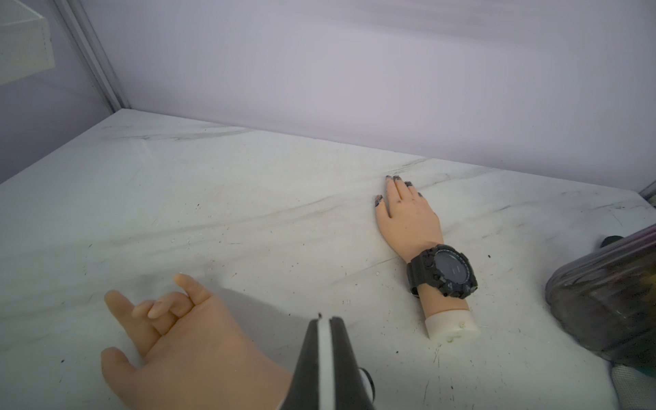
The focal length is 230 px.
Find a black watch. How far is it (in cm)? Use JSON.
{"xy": [443, 272], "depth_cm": 23.5}
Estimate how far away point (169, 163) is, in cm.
40.8
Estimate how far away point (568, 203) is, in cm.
42.6
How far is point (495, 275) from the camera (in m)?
0.312
